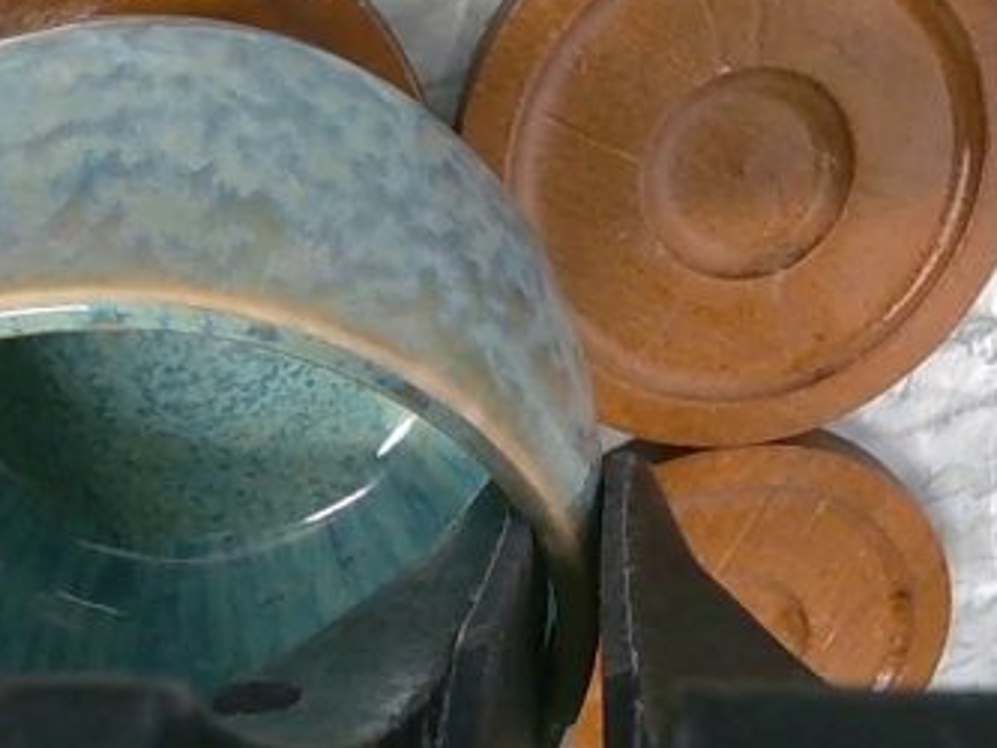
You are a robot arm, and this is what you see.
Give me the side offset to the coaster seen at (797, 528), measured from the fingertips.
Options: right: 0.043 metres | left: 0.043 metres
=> right: 0.043 metres
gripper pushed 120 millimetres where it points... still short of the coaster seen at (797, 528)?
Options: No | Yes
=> No
